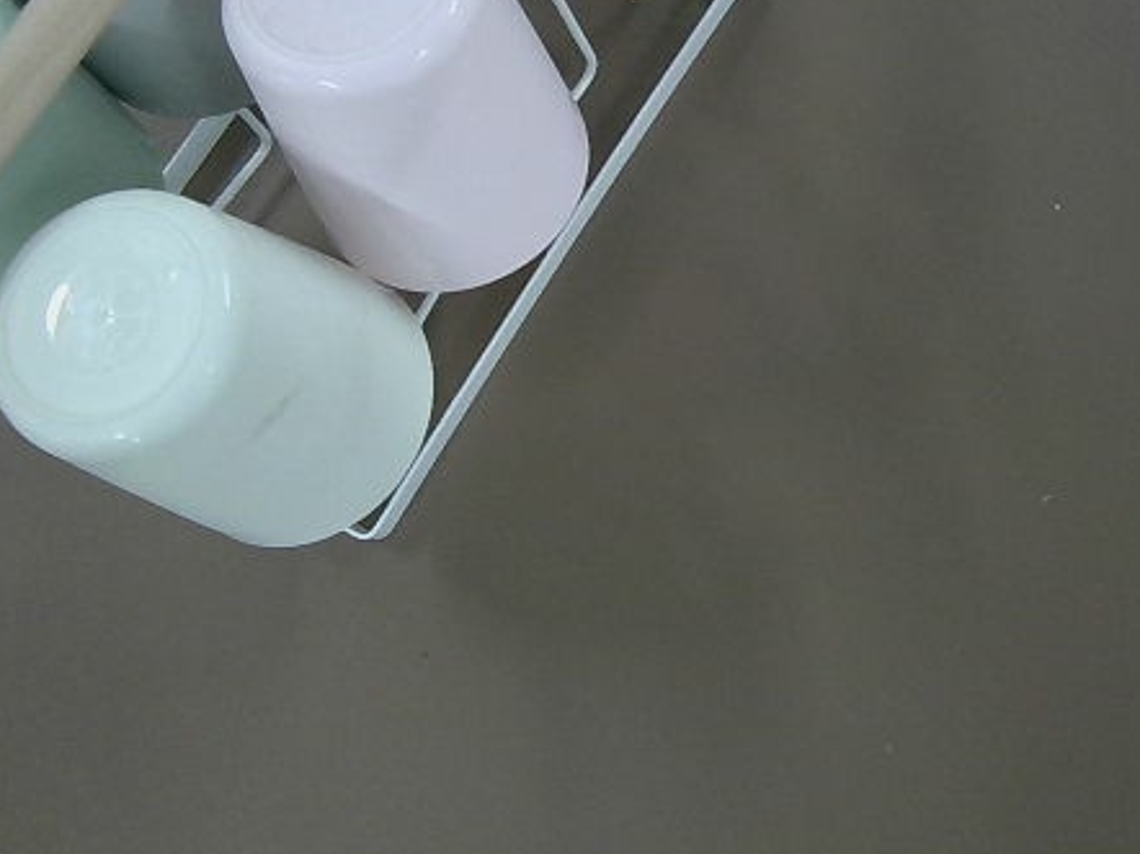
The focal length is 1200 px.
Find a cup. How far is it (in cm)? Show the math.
Location: (416, 101)
Endpoints: (287, 151), (522, 16)
Apparent size = sqrt((522 - 287)**2 + (151 - 16)**2) = 271 px
Actual size ~ 6.1 cm
Depth = focal length * actual size / apparent size = 1200 * 6.1 / 271 = 27.0 cm
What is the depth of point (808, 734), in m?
0.372
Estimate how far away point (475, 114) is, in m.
0.272
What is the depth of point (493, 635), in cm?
38.3
